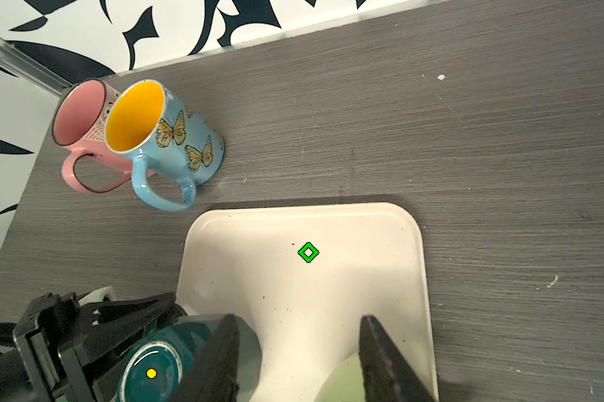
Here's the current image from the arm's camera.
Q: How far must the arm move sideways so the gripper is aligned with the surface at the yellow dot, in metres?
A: Something like 0.106 m left.
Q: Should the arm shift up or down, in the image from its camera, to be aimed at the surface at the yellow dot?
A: Down, in its own frame.
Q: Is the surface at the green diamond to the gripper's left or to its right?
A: My answer: right.
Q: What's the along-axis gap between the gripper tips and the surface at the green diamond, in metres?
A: About 0.177 m, forward only.
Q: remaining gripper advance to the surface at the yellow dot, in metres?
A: About 0.064 m.
